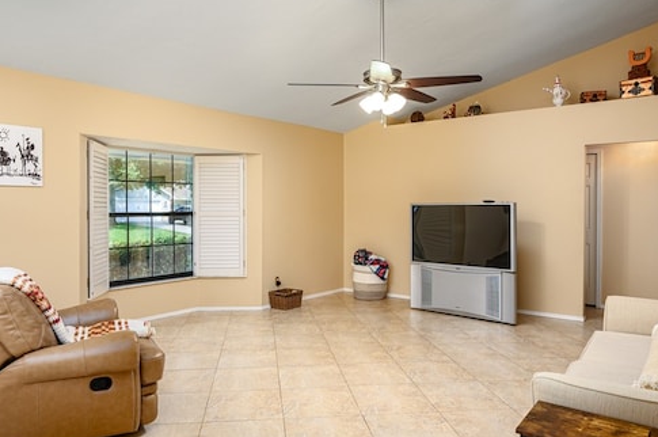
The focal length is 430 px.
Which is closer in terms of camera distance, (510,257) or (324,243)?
(510,257)

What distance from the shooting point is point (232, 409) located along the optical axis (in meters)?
2.85

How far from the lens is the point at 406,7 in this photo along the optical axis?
3745 millimetres

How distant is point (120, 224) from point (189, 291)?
1.17 metres

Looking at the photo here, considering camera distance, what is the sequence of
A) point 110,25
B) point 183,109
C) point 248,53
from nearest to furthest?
point 110,25 < point 248,53 < point 183,109

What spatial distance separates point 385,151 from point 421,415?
4.25 metres

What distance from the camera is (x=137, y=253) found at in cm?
507

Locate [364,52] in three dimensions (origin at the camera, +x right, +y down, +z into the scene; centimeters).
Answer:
(35, -167, 437)

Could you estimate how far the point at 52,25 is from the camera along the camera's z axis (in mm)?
3103

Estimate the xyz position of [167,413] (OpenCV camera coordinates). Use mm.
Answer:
(-1053, 1268, 2788)

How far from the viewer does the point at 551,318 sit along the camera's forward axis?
17.2 feet

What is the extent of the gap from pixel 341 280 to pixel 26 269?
427cm

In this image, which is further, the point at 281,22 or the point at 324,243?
the point at 324,243

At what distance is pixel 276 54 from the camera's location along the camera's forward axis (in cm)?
413

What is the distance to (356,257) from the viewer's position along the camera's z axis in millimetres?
6389

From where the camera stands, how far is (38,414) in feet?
7.20

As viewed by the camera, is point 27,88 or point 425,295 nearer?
point 27,88

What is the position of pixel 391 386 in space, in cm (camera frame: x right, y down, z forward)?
(46, 125, 324)

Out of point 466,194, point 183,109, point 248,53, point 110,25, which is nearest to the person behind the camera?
point 110,25

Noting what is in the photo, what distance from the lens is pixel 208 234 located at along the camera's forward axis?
5.52 m

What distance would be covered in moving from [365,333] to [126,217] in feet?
9.99

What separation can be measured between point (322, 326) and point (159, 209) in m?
2.45

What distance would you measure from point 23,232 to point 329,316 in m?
3.30
